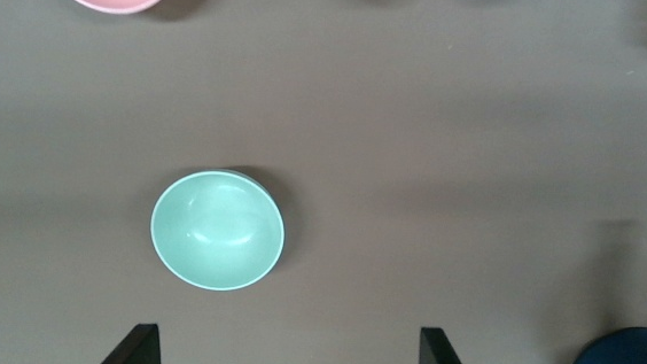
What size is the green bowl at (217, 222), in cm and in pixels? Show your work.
Physical size ≈ 13.5 cm
Opposite edges: (151, 230), (283, 230)
Size in pixels = 283 − 151 = 132 px
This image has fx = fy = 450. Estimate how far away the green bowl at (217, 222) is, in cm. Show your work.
Distance = focal length × physical size ÷ size in pixels = 450 × 13.5 ÷ 132 = 46.0 cm
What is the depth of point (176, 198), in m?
0.465
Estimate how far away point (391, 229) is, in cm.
51.1
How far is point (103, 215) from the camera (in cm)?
50.5
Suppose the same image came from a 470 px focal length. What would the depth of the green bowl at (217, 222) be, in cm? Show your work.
Distance = focal length × physical size ÷ size in pixels = 470 × 13.5 ÷ 132 = 48.1 cm
